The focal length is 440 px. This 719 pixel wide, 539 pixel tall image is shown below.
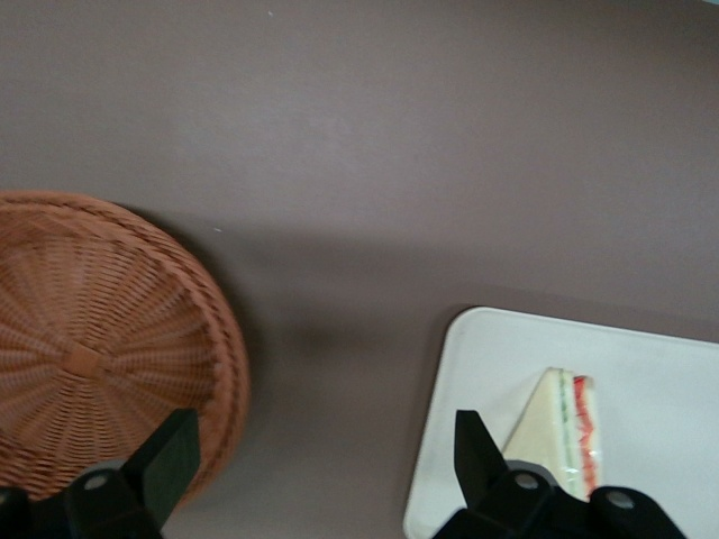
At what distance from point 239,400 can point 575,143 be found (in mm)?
369

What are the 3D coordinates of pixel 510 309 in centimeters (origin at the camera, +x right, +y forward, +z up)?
(14.2, 41.6, -3.3)

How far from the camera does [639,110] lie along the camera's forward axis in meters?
0.388

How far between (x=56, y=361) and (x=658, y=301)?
0.565 metres

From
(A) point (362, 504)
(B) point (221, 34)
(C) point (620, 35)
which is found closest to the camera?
(B) point (221, 34)

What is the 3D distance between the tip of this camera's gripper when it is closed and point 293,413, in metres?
0.276

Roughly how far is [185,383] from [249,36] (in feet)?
0.991

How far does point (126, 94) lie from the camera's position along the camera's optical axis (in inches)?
13.96

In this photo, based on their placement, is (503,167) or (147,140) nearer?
(147,140)

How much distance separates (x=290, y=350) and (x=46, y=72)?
30.4 centimetres

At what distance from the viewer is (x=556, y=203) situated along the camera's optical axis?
0.399 meters

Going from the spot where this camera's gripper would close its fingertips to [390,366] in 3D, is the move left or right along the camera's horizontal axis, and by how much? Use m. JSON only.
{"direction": "right", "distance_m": 0.039}

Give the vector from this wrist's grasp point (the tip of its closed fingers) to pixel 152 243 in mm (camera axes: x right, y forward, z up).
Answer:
(-146, 163, 77)

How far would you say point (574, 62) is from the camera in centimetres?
37.6

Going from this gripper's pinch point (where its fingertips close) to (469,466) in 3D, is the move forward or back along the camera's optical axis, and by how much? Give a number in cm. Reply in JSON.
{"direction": "back", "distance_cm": 3.8}

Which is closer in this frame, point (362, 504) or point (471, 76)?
point (471, 76)

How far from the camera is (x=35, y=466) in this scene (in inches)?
15.37

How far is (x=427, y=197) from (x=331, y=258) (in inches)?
4.01

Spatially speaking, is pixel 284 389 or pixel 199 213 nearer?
pixel 199 213

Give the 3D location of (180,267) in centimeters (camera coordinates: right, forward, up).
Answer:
(-14.0, 33.3, 0.6)

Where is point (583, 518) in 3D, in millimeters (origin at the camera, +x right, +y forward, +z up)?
(50, 97, -54)

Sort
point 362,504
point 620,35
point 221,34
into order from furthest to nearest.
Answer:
1. point 362,504
2. point 620,35
3. point 221,34

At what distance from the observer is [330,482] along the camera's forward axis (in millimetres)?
439

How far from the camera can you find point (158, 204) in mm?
372

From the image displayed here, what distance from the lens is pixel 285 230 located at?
38.6 cm

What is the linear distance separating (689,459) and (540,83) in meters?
0.425

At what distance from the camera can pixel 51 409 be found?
1.271 feet
